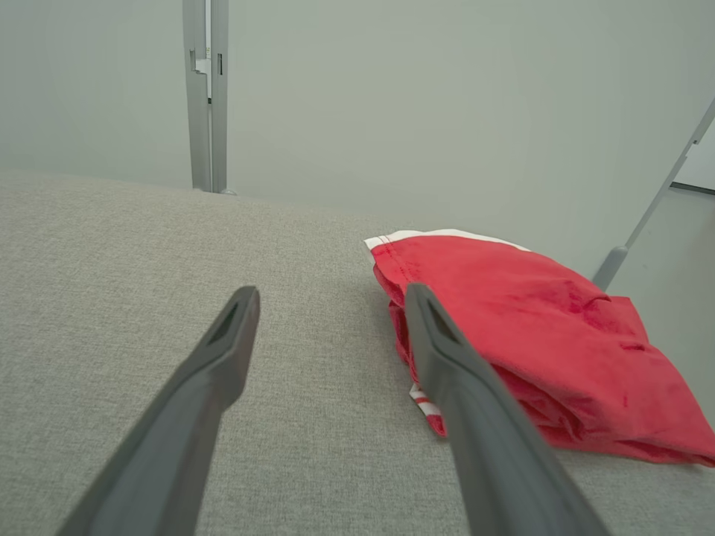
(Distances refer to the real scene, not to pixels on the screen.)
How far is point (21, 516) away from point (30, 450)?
0.031 m

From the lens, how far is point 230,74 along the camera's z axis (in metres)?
0.661

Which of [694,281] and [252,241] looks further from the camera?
[694,281]

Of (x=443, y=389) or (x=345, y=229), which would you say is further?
(x=345, y=229)

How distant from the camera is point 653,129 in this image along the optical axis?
0.780 meters

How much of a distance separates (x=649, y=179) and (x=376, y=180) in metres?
0.587

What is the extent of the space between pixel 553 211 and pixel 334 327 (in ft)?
2.525

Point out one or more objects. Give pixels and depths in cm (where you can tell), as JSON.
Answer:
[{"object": "garment", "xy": [542, 342], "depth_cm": 22.5}, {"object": "slanted metal leg", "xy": [676, 171]}]

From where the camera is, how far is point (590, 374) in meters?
0.216

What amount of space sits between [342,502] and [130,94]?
77.4 centimetres

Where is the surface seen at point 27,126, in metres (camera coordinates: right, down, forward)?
(-0.669, -0.290, 0.661)

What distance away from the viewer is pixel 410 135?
75.6 cm

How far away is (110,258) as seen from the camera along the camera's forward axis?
0.942 feet

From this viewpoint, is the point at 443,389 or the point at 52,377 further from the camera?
the point at 52,377

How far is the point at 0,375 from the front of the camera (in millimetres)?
186

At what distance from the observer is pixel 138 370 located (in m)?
0.210

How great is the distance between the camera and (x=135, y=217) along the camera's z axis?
0.352 m

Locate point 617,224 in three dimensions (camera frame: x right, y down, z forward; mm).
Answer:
(594, -100, 898)
